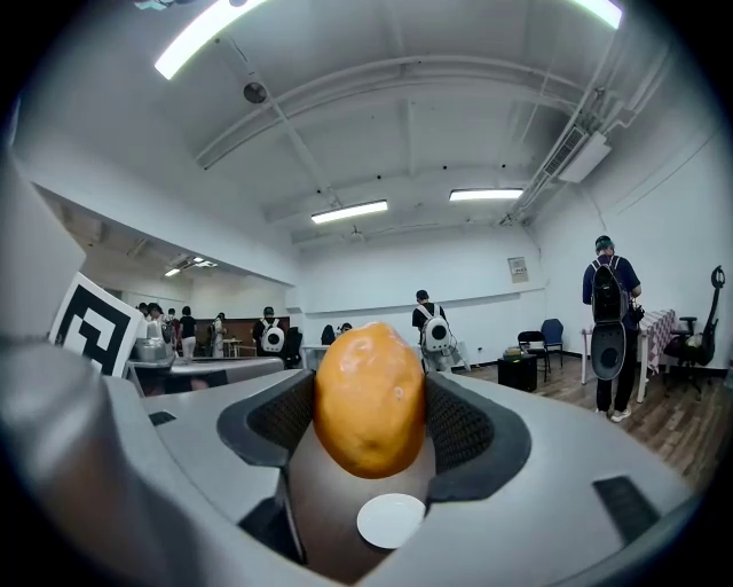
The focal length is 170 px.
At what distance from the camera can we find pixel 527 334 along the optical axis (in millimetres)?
2279

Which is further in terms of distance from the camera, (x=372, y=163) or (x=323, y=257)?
(x=323, y=257)

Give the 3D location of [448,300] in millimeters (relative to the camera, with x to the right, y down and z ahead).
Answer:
(1822, 274, 3757)

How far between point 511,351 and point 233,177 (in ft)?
17.559

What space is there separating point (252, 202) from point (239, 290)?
350.1 centimetres

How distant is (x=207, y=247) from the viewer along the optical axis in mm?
2022

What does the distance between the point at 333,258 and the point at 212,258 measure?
2817 mm

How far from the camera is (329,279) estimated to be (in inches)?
174.82

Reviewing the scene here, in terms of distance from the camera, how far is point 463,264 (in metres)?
3.752

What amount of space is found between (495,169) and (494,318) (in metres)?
3.087

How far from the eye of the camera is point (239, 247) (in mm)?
2658

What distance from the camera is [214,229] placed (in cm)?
212.5

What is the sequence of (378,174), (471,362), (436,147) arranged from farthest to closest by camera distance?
1. (471,362)
2. (378,174)
3. (436,147)

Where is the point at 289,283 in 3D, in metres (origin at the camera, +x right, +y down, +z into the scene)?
(-1.950, -0.128, 4.075)

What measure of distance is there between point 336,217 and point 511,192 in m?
2.926

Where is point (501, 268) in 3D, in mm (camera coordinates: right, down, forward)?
(3117, -472, 3507)

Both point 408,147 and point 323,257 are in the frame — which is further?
point 323,257

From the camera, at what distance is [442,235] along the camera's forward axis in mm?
3952

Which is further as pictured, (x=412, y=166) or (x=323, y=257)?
(x=323, y=257)

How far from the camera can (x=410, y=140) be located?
1997 millimetres

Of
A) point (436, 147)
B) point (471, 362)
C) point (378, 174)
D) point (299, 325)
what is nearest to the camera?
point (436, 147)

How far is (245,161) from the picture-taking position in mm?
2043

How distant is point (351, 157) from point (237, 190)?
84.74 inches
